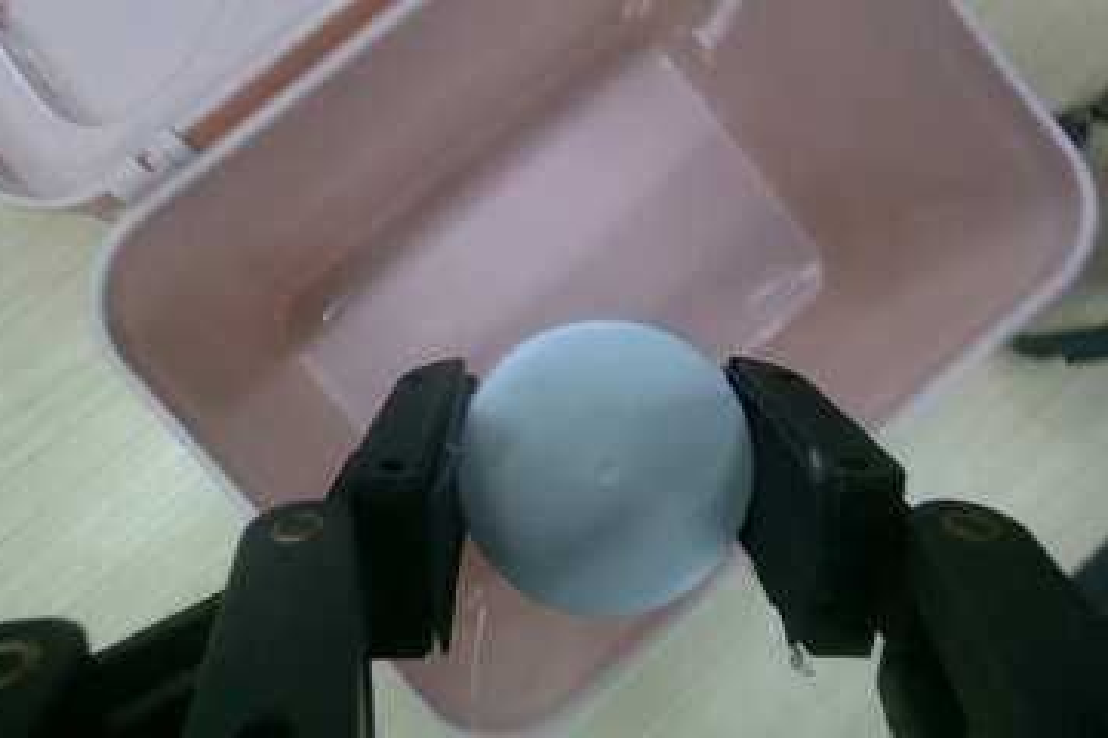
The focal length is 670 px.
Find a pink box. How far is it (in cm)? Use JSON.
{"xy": [774, 176], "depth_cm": 28.5}
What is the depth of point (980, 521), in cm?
6.9
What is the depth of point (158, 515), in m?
0.274
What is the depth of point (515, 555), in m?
0.090
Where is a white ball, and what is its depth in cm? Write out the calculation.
Location: (607, 465)
Edge pixels: (606, 324), (606, 613)
Apparent span = 613 − 324 = 289 px
Actual span ≈ 3.9 cm
Depth = focal length × actual span / apparent span = 670 × 3.9 / 289 = 9.0 cm
